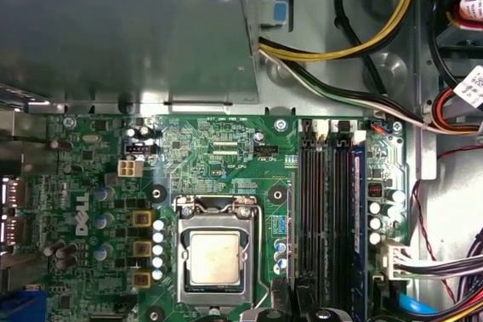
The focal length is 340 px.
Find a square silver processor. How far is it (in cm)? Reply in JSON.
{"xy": [214, 250], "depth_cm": 20.2}
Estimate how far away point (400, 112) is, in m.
0.202
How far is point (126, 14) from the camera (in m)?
0.095
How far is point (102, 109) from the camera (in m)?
0.221
